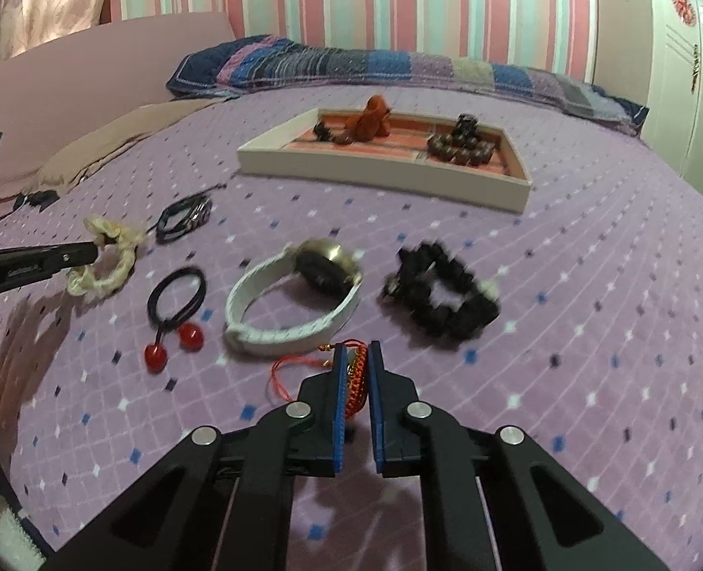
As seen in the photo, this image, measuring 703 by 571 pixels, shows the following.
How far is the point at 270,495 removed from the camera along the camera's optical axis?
46 millimetres

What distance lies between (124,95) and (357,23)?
1.290m

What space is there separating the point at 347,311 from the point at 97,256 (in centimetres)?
22.2

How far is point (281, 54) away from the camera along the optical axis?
3.684 ft

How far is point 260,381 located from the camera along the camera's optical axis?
0.150 m

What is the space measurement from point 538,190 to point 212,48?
167.5 cm

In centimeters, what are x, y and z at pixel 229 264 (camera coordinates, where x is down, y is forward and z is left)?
(-1.6, 21.3, 9.2)

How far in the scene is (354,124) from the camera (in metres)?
0.403

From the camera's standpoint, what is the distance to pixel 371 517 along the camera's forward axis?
0.334 ft

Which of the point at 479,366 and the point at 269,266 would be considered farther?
the point at 269,266

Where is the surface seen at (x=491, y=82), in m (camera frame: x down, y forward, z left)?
(-0.767, 0.861, -0.534)

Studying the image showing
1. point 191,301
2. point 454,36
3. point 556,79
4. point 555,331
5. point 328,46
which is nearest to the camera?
point 555,331

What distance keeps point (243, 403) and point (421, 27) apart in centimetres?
187.9

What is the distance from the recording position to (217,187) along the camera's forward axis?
1.035 ft

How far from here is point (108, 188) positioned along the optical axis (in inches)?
14.89

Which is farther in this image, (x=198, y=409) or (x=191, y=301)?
(x=191, y=301)

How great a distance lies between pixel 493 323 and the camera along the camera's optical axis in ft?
0.550

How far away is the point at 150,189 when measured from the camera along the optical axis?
1.107ft

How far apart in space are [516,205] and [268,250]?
23.4 cm

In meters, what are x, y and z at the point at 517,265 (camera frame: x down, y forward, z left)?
(-0.014, 0.204, -0.126)

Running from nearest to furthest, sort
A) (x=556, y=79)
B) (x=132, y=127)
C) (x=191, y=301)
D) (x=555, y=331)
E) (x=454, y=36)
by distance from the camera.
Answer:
(x=555, y=331), (x=191, y=301), (x=132, y=127), (x=556, y=79), (x=454, y=36)

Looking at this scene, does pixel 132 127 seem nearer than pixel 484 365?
No

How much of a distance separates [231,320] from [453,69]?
119.2cm
